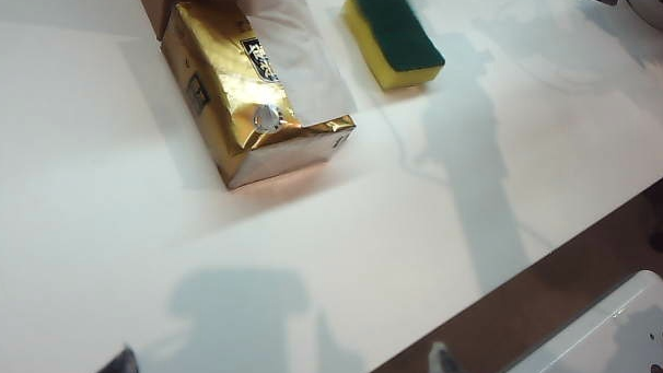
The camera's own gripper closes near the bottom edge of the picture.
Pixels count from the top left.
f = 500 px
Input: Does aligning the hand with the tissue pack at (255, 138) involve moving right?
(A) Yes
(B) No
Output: (B)
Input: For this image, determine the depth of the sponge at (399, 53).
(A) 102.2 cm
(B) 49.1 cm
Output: (B)
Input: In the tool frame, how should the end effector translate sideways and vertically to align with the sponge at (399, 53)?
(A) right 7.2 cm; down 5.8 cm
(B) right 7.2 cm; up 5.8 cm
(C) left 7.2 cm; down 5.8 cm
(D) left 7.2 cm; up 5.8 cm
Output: (A)
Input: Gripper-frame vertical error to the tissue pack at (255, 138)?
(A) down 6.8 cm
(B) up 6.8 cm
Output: (A)
